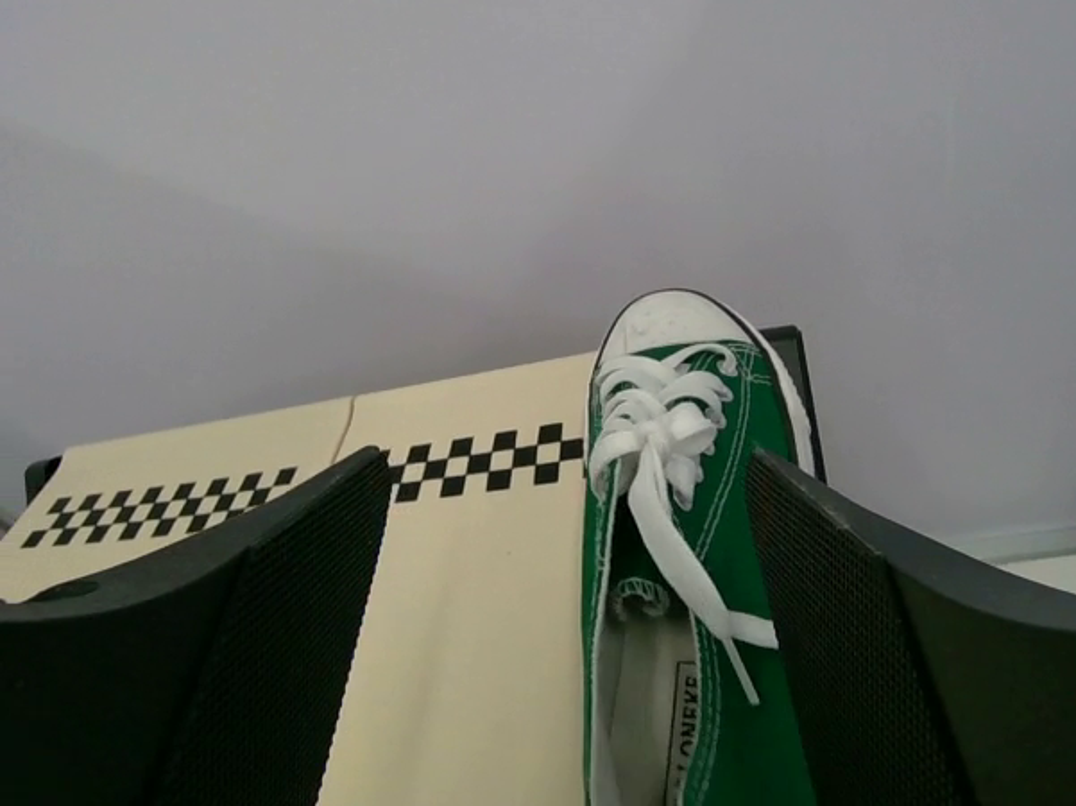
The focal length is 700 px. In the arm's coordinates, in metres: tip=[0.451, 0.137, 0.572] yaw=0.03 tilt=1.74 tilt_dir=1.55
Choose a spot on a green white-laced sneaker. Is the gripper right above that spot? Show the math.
Green white-laced sneaker: at (706, 622)
Going straight down, the gripper lands at: (674, 688)
Gap right in the picture ~ 0.018 m
Gap up in the picture ~ -0.007 m, after correcting for the viewing angle (in raw pixels, the point is above the landing spot)
Picture right, in the arm's axes = (cos(yaw), sin(yaw)) = (cos(0.03), sin(0.03)) = (1.000, 0.030)
Picture up, in the arm's axes = (-sin(yaw), cos(yaw)) = (-0.030, 1.000)
Move = gap right * picture right + gap up * picture up = 0.018 * (1.000, 0.030) + (-0.007) * (-0.030, 1.000) = (0.018, -0.006) m
New position = tip + move = (0.451, 0.137) + (0.018, -0.006) = (0.469, 0.131) m
Length of the move = sqrt(0.018**2 + (-0.006)**2) = 0.019 m
Lined up (within 0.02 m)? 0.019 < 0.02, so yes
